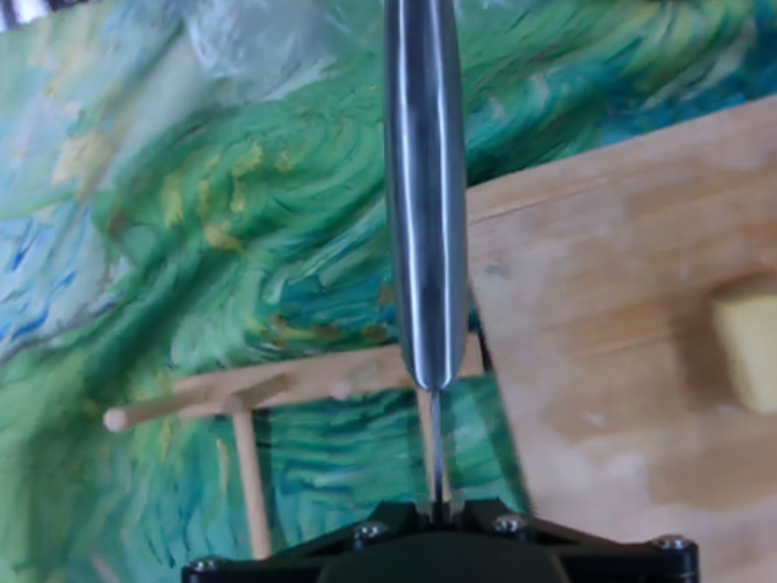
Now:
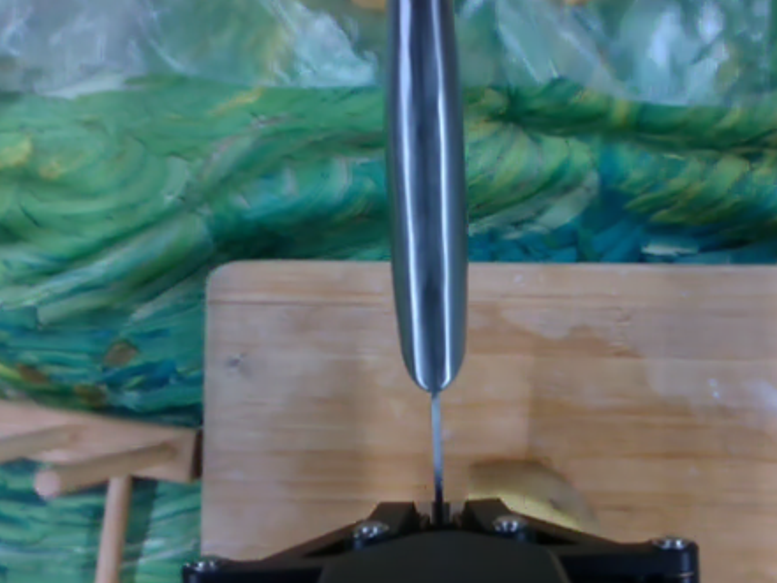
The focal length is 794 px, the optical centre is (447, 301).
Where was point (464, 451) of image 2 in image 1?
[702, 282]
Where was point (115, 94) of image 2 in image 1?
[318, 84]
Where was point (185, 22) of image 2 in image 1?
[358, 3]
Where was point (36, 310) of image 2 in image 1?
[317, 277]
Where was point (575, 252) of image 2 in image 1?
[742, 95]
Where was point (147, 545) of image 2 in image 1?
[457, 434]
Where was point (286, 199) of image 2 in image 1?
[499, 123]
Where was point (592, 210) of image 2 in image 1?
[753, 53]
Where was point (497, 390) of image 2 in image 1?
[716, 225]
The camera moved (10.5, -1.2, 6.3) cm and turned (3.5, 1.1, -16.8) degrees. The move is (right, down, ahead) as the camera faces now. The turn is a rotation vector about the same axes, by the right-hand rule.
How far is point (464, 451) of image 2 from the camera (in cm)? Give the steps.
Match in image 1: (702, 282)
Lens distortion: small
With the camera's turn undone = (702, 282) rotated by (-3.5, -1.1, 16.8) degrees = (674, 402)
Shift in x = 674 − 464 = 210 px
Pixels from centre = 674 − 447 = 227 px
Depth = (focal length × move right − pixels from centre × move ahead) / shift = (794 × 10.5 − 227 × 6.3) / 210 = (8337 − 1430.1) / 210 = 6906.9 / 210 = 32.9 cm
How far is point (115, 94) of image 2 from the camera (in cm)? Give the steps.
Match in image 1: (318, 84)
Lens distortion: small
With the camera's turn undone = (318, 84) rotated by (-3.5, -1.1, 16.8) degrees = (365, 105)
Shift in x = 365 − 115 = 250 px
Pixels from centre = 365 − 447 = -82 px
Depth = (focal length × move right − pixels from centre × move ahead) / shift = (794 × 10.5 − (-82) × 6.3) / 250 = (8337 − (-516.6)) / 250 = 8853.6 / 250 = 35.4 cm
